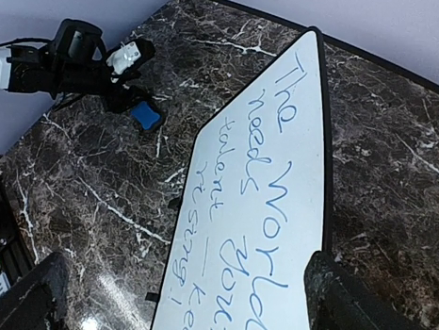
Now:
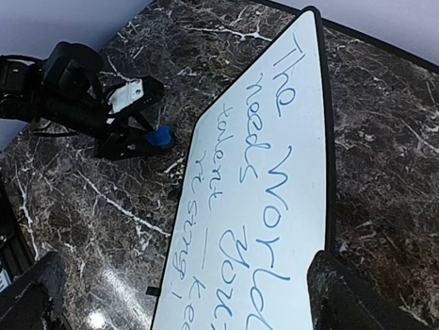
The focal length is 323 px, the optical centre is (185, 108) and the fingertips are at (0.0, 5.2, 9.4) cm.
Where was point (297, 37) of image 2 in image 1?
[299, 56]
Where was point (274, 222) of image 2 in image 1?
[274, 233]
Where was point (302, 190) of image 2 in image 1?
[300, 203]
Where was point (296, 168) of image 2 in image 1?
[295, 182]
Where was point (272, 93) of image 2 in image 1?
[274, 110]
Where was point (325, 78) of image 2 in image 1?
[325, 96]
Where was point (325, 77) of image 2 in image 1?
[325, 95]
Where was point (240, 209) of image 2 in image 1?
[241, 220]
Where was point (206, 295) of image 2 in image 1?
[206, 301]
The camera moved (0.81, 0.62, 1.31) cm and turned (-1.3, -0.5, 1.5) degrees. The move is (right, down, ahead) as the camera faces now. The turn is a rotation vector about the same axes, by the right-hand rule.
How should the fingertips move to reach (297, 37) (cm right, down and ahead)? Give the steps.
Same point in image 1: (299, 56)
Lens distortion: small
Without the rotation = (299, 56) rotated by (1.3, 0.5, -1.5) degrees = (301, 45)
Disparity in y = 45 - 37 = 8 px, too small to triangulate
Estimated depth: about 30.6 cm
Right of the camera: about 11.2 cm
Down from the camera: about -7.1 cm
Offset = (right, down, depth) - fingertips = (11.2, -7.1, 30.6) - (0.0, 5.2, 9.4) = (11.2, -12.3, 21.2) cm
If I closed now, would that point be between the fingertips? no
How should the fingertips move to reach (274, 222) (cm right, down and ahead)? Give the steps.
Same point in image 1: (274, 233)
Lens distortion: too large to triangulate
Estimated depth: about 23.2 cm
Right of the camera: about 6.9 cm
Down from the camera: about 8.8 cm
Offset = (right, down, depth) - fingertips = (6.9, 8.8, 23.2) - (0.0, 5.2, 9.4) = (6.9, 3.6, 13.8) cm
If I closed now, would that point be between the fingertips? no
